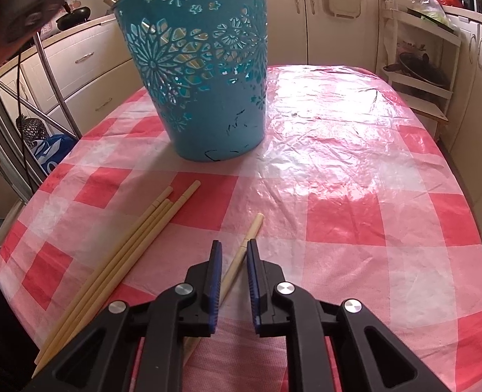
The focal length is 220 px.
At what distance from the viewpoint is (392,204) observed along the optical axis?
0.448 feet

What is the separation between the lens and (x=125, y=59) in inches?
42.48

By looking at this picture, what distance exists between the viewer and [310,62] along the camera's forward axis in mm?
937

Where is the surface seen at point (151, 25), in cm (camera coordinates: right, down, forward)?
(-5.6, -11.0, 9.7)

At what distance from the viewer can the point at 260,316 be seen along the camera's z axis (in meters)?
0.07

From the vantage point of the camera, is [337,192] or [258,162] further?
[258,162]

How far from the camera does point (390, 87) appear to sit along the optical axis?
0.904 feet

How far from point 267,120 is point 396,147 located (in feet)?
0.48

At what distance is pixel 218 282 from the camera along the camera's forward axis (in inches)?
3.43

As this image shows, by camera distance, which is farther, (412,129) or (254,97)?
(412,129)

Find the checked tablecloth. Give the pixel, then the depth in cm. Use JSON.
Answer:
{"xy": [357, 177], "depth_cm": 16.0}

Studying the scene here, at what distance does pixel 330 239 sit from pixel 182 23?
0.543 feet

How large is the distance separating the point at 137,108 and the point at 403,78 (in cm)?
96.2

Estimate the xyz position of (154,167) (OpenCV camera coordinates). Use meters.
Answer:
(-0.085, -0.028, 0.201)

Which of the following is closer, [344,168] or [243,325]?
[243,325]

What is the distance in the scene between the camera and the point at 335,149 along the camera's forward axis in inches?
7.34

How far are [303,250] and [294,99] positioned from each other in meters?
0.21

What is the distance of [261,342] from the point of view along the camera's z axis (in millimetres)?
92
